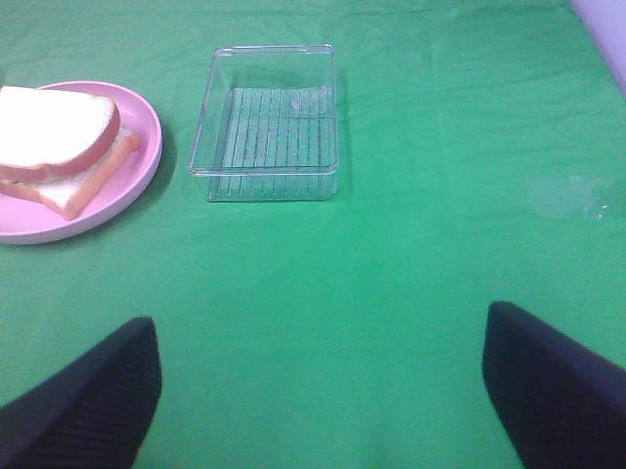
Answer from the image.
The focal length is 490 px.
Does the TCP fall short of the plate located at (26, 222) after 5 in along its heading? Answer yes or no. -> yes
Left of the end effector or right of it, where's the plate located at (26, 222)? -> From what I can see, left.
